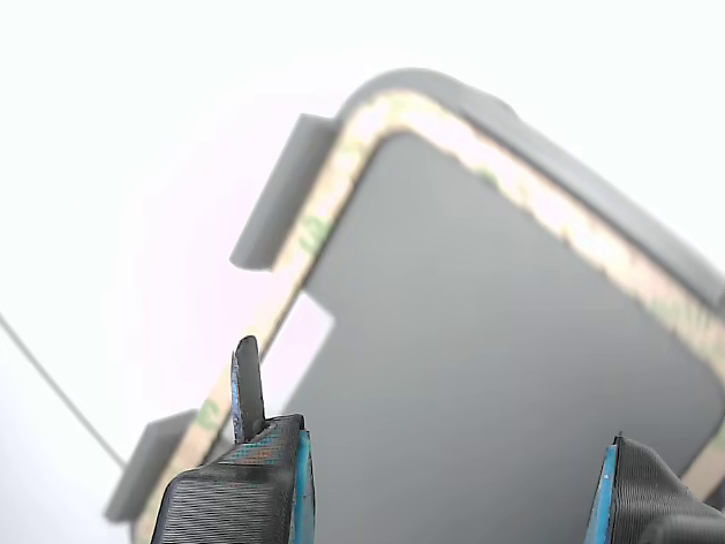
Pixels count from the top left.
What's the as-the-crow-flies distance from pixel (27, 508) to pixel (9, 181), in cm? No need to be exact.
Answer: About 20 centimetres.
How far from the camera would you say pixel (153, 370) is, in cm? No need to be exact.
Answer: About 37 centimetres.
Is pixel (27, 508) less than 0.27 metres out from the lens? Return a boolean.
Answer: False
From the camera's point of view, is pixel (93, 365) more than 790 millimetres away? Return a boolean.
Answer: False
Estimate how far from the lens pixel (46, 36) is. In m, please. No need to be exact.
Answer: About 0.39 metres.
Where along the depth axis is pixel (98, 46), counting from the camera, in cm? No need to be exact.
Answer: About 37 centimetres.
